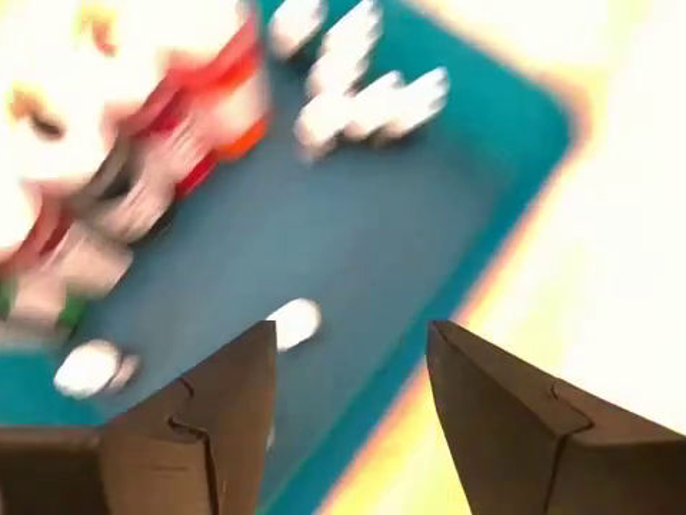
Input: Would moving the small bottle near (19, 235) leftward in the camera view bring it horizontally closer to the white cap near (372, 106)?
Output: no
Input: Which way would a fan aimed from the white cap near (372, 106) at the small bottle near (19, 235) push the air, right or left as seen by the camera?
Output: left
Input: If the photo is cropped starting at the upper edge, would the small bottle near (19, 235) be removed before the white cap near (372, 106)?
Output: no
